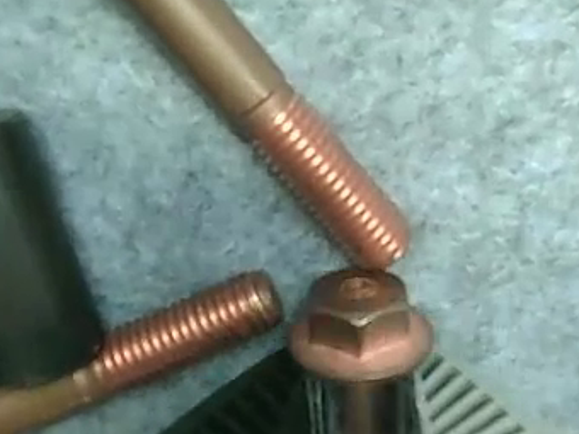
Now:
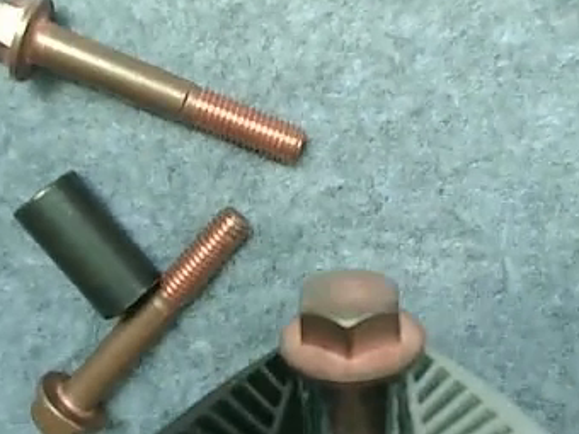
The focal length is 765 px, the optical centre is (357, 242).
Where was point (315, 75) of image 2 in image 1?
[493, 131]
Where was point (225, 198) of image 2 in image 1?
[261, 255]
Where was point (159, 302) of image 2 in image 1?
[82, 380]
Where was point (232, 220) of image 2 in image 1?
[258, 296]
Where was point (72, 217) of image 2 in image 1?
out of view
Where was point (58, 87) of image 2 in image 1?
out of view
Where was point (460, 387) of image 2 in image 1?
on the gripper
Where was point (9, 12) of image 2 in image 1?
out of view
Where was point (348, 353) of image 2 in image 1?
moved
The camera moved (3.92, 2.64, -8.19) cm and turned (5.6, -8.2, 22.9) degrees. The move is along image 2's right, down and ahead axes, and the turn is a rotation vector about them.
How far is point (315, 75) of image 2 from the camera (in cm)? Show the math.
In image 1: (493, 131)
Lens distortion: small
Corrected for the turn = (493, 131) rotated by (-5.6, 8.2, -22.9) degrees = (563, 136)
Disparity in x = 563 - 315 = 248 px
Pixels from centre = 563 - 357 = 206 px
Depth = (focal length * move right - pixels from centre * move ahead) / disparity = (765 * 3.92 - 206 * (-8.19)) / 248 = (2998.8 - (-1687.14)) / 248 = 4685.94 / 248 = 18.9 cm
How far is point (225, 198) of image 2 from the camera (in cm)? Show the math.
In image 1: (261, 255)
Lens distortion: small
Corrected for the turn = (261, 255) rotated by (-5.6, 8.2, -22.9) degrees = (395, 343)
Disparity in x = 395 - 225 = 170 px
Pixels from centre = 395 - 357 = 38 px
Depth = (focal length * move right - pixels from centre * move ahead) / disparity = (765 * 3.92 - 38 * (-8.19)) / 170 = (2998.8 - (-311.22)) / 170 = 3310.02 / 170 = 19.5 cm
